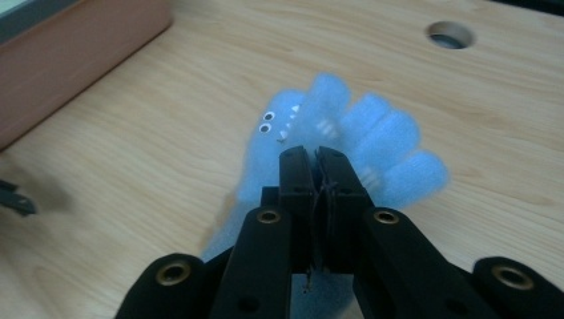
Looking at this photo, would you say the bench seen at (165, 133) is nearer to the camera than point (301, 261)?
No
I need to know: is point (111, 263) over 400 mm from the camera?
No
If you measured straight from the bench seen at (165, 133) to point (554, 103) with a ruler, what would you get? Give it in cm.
About 34.7 cm apart.
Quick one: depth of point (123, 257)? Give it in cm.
Around 20.1 cm.
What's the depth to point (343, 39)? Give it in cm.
Roughly 31.6 cm.
